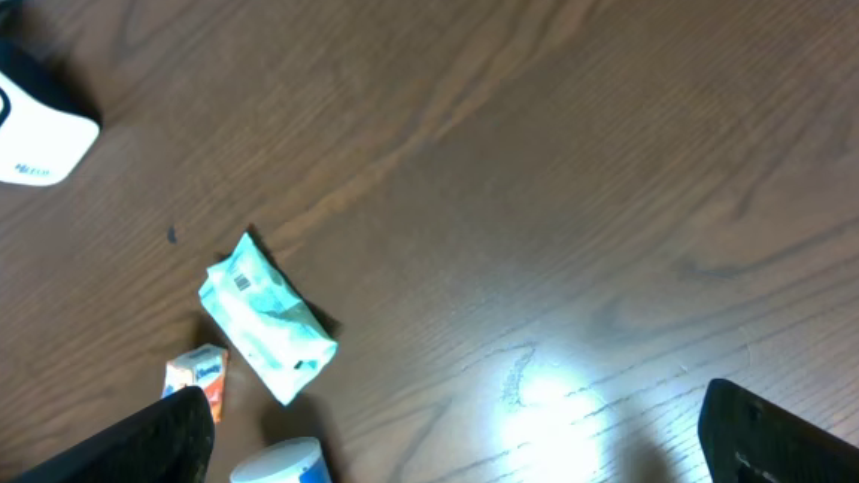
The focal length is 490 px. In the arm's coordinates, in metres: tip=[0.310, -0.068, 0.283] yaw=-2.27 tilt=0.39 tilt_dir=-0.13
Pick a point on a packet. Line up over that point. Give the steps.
Packet: pixel (264, 318)
Spot straight below the gripper: (531, 257)
Offset right in the image ≈ -0.220 m
Offset up in the image ≈ -0.055 m
Image right, in the arm's axes = (cos(yaw), sin(yaw)) = (cos(-2.27), sin(-2.27)) = (-0.644, -0.765)
Image up, in the arm's axes = (-sin(yaw), cos(yaw)) = (0.765, -0.644)
Move = offset right · image right + offset up · image up = -0.220 · (-0.644, -0.765) + (-0.055) · (0.765, -0.644) = (0.100, 0.204) m
New position = tip + move = (0.310, -0.068) + (0.100, 0.204) = (0.410, 0.136) m
Length of the move = √(0.100² + 0.204²) = 0.227 m
Already lined up (within 0.02 m)? 0.227 ≥ 0.02, so no
